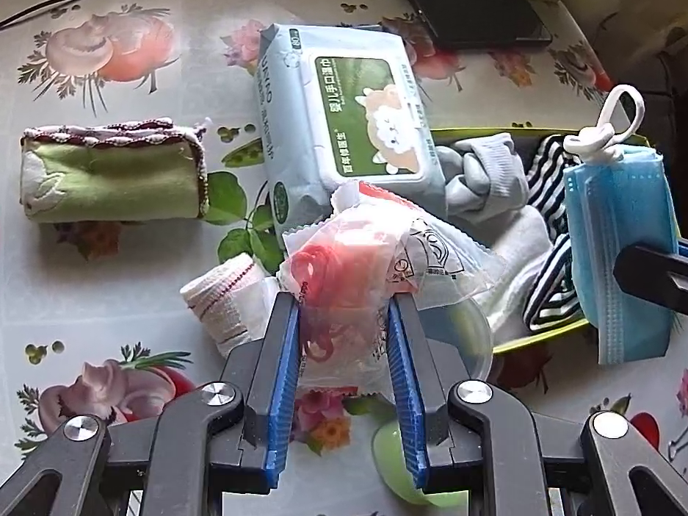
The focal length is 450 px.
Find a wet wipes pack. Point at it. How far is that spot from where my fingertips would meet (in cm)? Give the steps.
Where the fingertips would meet: at (338, 309), depth: about 13.1 cm
Wet wipes pack: at (335, 91), depth: about 25.1 cm
Ahead = object depth - fingertip depth = 25.1 - 13.1 = 12.0 cm
Right of the fingertips: about -0.2 cm
Down from the fingertips: about -9.1 cm
Straight-line distance = sqrt(ahead^2 + right^2 + down^2) = sqrt(12.0^2 + (-0.2)^2 + (-9.1)^2) = 15.1 cm
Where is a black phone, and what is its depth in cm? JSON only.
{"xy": [466, 18], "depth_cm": 40.4}
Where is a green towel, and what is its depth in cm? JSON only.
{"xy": [140, 171], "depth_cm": 23.3}
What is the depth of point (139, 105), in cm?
28.2
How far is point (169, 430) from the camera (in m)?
0.068
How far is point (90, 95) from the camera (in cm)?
27.4
